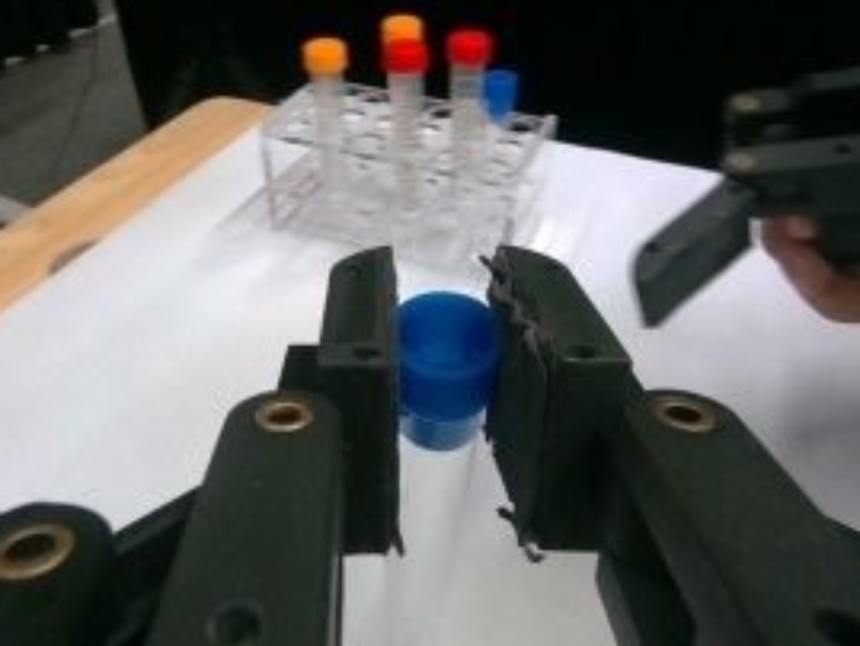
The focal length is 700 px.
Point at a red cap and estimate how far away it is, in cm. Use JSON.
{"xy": [468, 39], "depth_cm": 35.6}
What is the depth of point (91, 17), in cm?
246.2
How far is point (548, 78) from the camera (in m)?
0.990
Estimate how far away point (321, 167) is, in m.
0.408
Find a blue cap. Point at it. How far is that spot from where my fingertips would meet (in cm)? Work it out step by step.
Where the fingertips would meet: pixel (436, 332), depth ≈ 11.4 cm
Blue cap: pixel (445, 324), depth ≈ 10.4 cm
Forward = object depth - fingertip depth = 10.4 - 11.4 = -1.0 cm
Right of the fingertips ≈ 0.1 cm
Down from the fingertips ≈ -0.2 cm
Straight-line distance = sqrt(forward^2 + right^2 + down^2) = sqrt((-1.0)^2 + 0.1^2 + (-0.2)^2) = 1.0 cm
